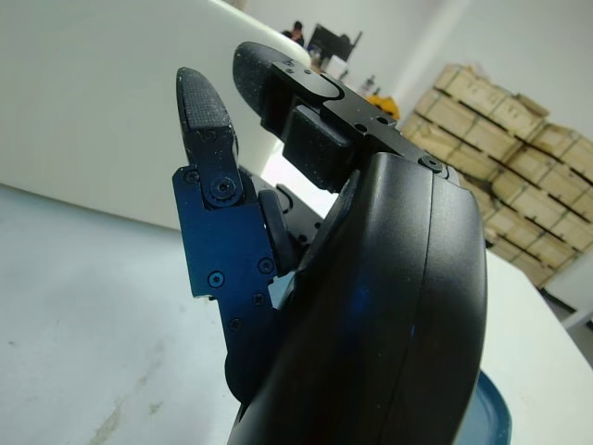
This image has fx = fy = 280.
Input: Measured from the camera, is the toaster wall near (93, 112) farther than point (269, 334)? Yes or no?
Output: Yes.
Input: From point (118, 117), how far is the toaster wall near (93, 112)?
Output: 0.7 in.
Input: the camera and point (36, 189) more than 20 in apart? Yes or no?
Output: No.
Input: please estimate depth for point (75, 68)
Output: 8.2 in.
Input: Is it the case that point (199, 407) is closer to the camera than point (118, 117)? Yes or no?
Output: Yes.
